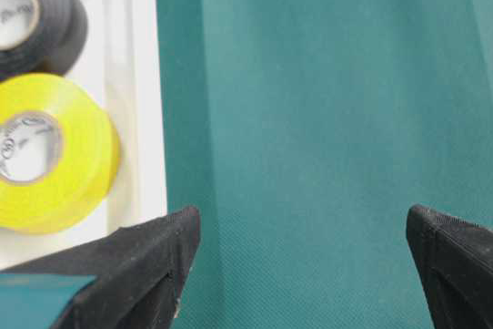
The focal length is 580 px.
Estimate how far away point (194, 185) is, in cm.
27.8
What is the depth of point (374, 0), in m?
0.297
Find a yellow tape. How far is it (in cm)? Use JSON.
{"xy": [77, 150], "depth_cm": 26.7}
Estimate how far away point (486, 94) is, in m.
0.275
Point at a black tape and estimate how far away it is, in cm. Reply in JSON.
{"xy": [51, 50], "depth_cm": 28.4}
